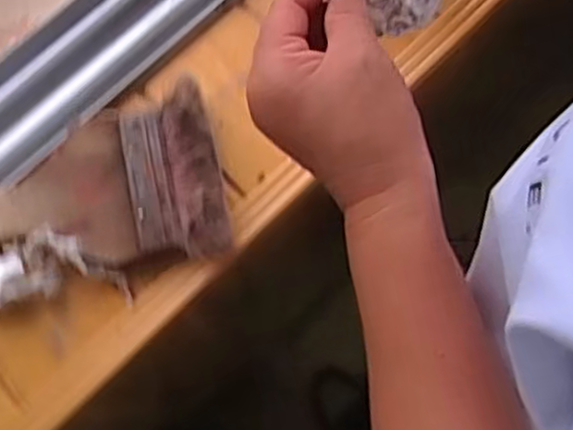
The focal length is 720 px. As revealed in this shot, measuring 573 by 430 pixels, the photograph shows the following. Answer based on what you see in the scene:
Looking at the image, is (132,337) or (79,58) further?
(79,58)

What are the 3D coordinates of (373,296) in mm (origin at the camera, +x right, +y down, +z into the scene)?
(38, 35, 326)

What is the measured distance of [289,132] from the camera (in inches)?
13.10

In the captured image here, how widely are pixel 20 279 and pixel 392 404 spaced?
228 mm

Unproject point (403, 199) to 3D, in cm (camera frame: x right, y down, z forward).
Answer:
(5.1, -0.7, 32.0)

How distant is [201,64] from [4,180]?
14.8cm

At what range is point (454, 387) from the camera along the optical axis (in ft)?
1.019

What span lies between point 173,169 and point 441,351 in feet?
0.646

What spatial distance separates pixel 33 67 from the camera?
18.37 inches

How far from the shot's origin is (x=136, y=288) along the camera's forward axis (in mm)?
439

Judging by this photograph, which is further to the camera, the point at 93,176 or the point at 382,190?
the point at 93,176

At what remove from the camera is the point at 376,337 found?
0.324 m

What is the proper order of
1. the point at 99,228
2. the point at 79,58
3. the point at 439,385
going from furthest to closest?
the point at 79,58, the point at 99,228, the point at 439,385

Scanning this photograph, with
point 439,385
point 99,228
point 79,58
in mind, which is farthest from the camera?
point 79,58

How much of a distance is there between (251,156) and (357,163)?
0.478 ft

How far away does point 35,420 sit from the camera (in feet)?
1.368

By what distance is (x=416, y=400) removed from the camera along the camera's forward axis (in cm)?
31.5

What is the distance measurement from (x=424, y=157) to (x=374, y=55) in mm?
51

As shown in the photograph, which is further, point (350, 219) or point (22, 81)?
point (22, 81)

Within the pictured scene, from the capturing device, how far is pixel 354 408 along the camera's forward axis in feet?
4.103

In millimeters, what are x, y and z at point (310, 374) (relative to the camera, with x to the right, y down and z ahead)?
(39, 274, 1281)

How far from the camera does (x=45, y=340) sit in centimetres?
42.8

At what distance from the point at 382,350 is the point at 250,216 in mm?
155
